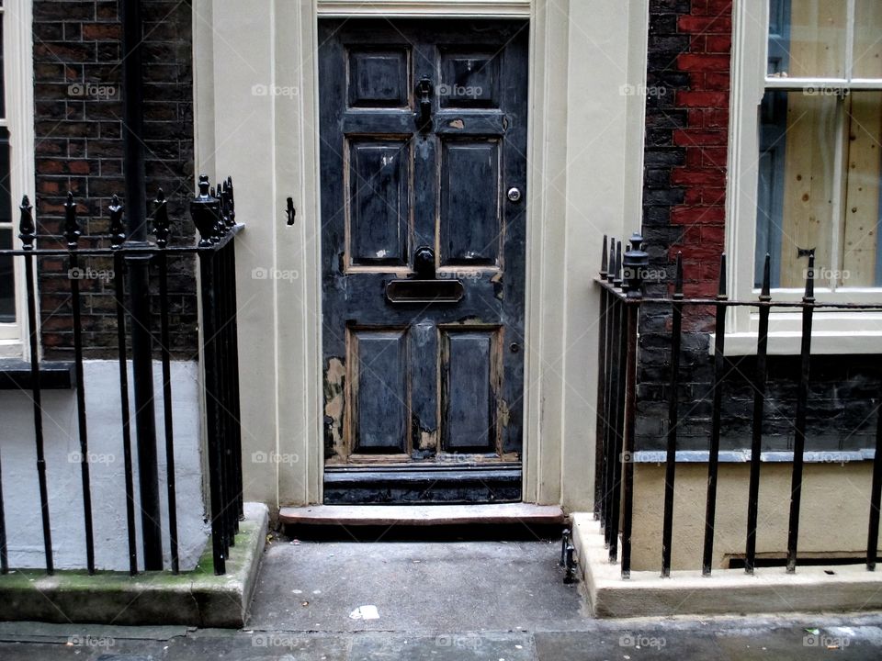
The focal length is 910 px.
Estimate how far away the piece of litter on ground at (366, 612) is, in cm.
380.1
